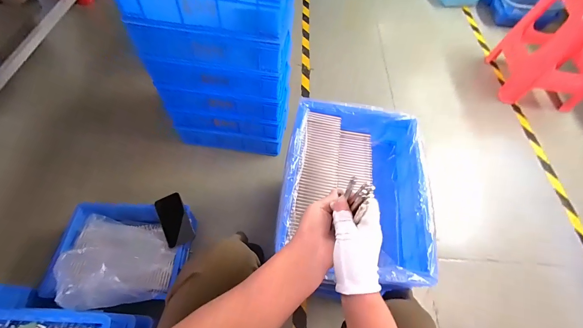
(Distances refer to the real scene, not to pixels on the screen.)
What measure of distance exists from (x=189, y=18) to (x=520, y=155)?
1.424 metres

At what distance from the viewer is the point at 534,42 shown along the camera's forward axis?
119.6 cm

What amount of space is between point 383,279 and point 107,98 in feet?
4.817

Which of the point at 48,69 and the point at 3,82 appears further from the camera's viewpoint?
the point at 48,69

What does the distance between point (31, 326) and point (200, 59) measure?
2.309 feet

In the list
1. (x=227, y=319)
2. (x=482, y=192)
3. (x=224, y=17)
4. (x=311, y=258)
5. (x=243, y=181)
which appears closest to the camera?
(x=227, y=319)

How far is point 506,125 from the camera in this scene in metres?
1.276

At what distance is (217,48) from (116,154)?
3.240 ft

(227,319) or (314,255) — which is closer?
(227,319)

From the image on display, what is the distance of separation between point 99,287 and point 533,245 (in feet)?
4.936

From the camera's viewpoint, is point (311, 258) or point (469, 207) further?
point (469, 207)

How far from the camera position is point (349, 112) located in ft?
2.256

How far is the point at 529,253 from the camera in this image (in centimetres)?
111.6

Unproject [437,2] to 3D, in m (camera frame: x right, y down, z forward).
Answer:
(0.880, -0.970, 1.623)

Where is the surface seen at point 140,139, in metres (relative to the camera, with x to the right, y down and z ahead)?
(-0.828, -0.133, 1.481)

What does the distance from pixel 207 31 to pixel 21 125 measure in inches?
36.78

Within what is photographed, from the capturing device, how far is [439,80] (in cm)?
161.9

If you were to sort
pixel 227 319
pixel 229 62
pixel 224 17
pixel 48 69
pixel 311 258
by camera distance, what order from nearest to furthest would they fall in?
pixel 227 319 → pixel 311 258 → pixel 224 17 → pixel 229 62 → pixel 48 69

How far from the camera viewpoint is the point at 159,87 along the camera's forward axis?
0.835m

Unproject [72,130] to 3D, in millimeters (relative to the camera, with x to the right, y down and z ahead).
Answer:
(-979, -150, 1204)

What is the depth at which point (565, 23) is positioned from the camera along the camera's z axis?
41.14 inches

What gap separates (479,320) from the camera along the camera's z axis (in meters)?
1.263

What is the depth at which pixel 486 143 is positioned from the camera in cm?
135.3
